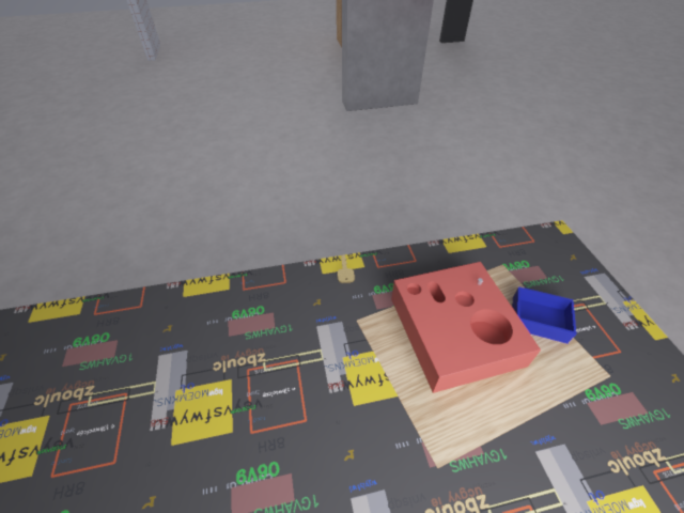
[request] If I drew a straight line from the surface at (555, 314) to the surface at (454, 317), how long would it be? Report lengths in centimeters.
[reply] about 17 cm
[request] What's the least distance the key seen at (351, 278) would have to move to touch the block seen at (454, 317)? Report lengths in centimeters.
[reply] about 7 cm
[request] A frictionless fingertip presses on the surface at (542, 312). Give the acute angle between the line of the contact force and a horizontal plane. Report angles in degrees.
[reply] about 90 degrees
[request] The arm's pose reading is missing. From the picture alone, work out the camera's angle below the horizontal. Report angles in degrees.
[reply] about 48 degrees
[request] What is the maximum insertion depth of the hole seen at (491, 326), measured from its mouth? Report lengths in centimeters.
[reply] about 3 cm
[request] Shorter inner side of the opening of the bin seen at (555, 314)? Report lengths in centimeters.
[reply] about 5 cm
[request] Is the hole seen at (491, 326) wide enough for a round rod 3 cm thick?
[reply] yes
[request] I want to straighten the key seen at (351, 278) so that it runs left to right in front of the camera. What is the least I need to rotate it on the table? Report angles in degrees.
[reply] about 85 degrees
